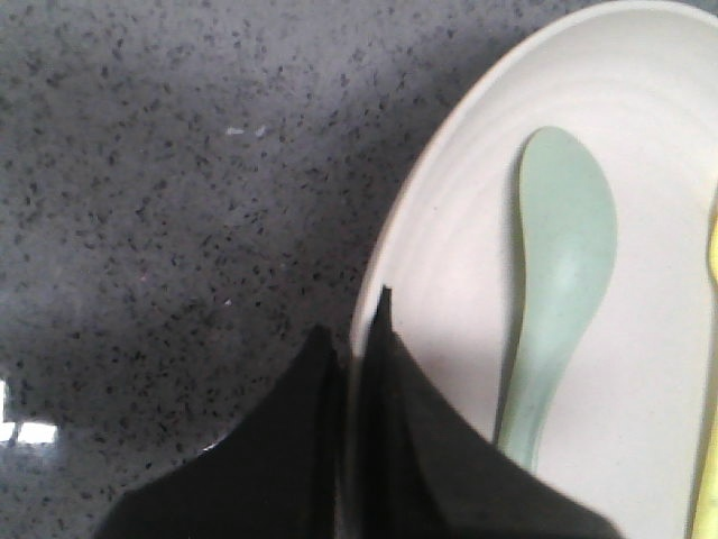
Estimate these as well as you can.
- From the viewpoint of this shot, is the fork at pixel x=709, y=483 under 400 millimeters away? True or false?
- True.
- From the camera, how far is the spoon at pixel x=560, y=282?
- 182 millimeters.
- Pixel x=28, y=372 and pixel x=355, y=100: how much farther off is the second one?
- 38 millimeters.
